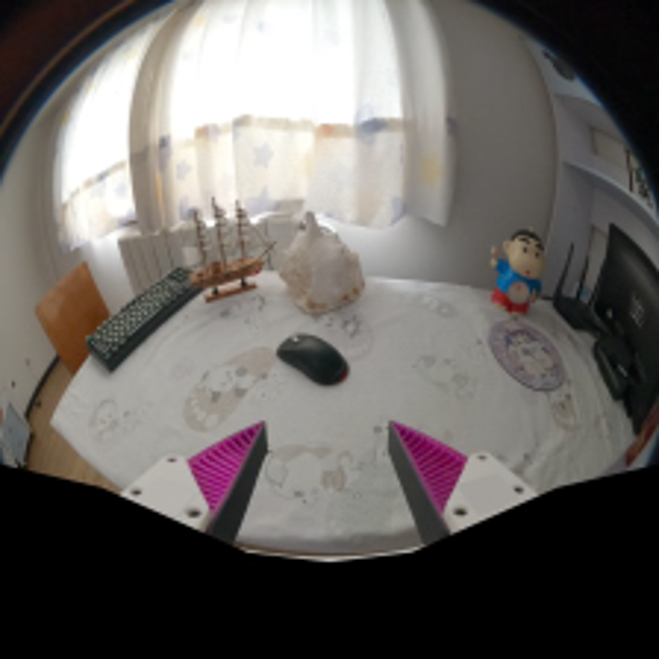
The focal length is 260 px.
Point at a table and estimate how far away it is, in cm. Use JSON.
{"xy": [177, 413], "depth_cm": 32.7}
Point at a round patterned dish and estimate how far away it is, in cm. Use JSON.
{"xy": [531, 357], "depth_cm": 42.9}
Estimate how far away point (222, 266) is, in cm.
54.2
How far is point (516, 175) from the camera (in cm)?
58.3
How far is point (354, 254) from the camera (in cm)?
59.7
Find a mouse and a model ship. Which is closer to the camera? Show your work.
Mouse: pixel (313, 360), depth ≈ 40.1 cm
Model ship: pixel (228, 254), depth ≈ 54.3 cm
Depths: 40.1 < 54.3
Closer to the camera: mouse
